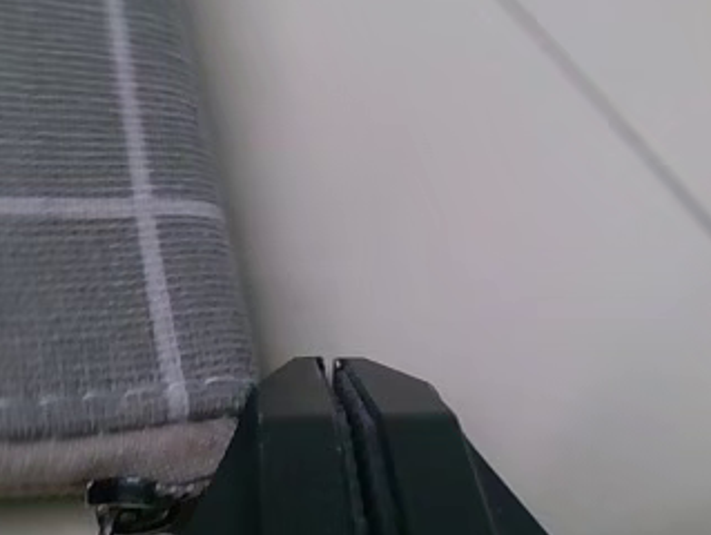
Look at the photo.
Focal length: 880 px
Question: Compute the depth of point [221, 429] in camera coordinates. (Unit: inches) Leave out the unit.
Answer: 3.6

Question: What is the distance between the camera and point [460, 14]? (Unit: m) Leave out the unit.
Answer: 0.171

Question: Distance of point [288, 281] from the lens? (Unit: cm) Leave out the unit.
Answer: 11.8

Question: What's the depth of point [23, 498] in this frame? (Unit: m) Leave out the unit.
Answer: 0.083

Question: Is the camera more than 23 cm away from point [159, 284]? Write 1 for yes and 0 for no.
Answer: 0

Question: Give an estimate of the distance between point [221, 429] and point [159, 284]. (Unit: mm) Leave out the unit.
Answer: 18

